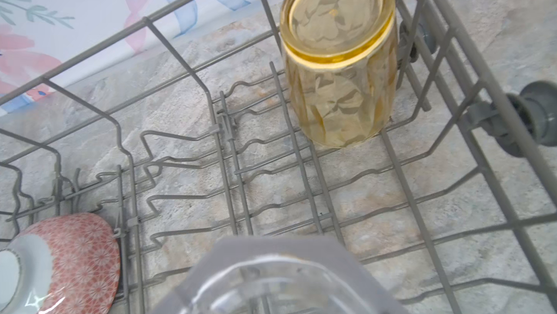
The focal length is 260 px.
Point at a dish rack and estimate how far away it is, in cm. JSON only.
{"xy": [439, 42], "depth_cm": 13.6}
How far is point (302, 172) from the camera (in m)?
0.21
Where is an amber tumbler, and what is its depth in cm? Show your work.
Location: (339, 28)
Edge pixels: (284, 56), (396, 48)
Apparent size = √((396 - 284)² + (56 - 48)²) = 112 px
Real size ≈ 6.4 cm
Depth = focal length × real size / apparent size = 260 × 6.4 / 112 = 14.9 cm
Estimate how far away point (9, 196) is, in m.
0.33
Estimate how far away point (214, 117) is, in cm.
25.8
